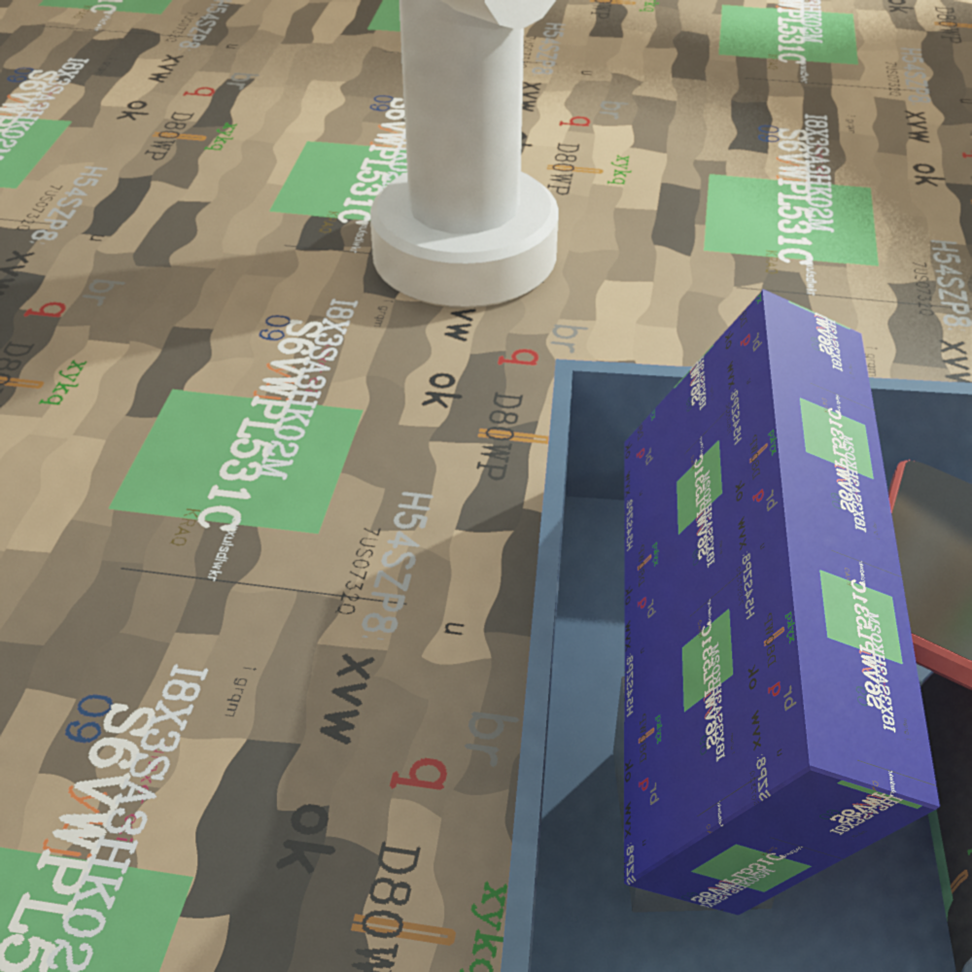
greater camera distance (the box at pixel [765, 621], point [259, 316]): point [259, 316]
3D dist the box at pixel [765, 621] to point [259, 316]: 0.410 metres
depth order point [657, 826] vs point [612, 906] - farther: point [612, 906]
point [684, 896] observed depth: 0.380 metres
depth to point [371, 188]: 0.787 metres
depth reading for point [640, 571]: 0.437 metres
